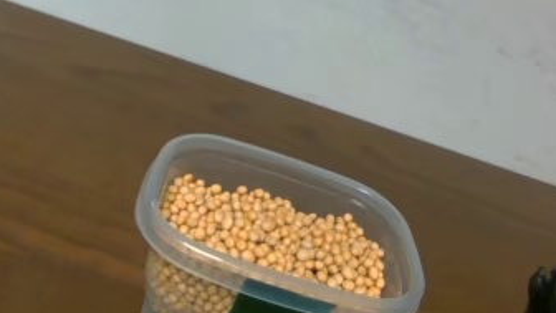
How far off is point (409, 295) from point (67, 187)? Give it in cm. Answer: I get 23.3 cm.
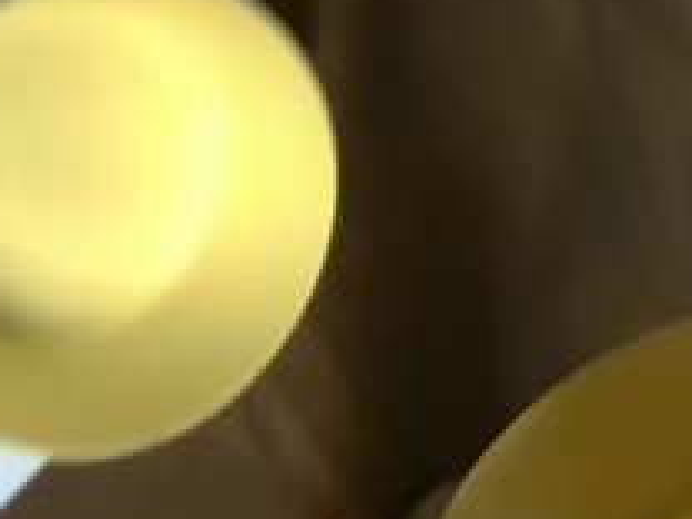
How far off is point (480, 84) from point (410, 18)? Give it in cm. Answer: I get 4.8 cm.
